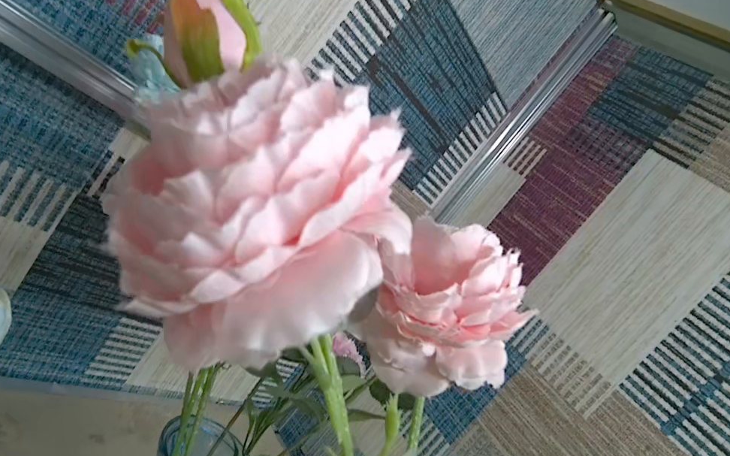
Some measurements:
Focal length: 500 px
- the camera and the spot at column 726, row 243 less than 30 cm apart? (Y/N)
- N
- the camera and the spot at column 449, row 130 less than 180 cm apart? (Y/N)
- Y
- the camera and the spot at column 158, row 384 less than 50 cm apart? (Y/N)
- N
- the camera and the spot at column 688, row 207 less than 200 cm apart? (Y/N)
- Y
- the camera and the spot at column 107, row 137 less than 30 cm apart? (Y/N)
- N
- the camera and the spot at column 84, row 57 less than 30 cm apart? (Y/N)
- N
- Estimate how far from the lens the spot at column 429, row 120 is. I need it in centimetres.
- 85.6 cm
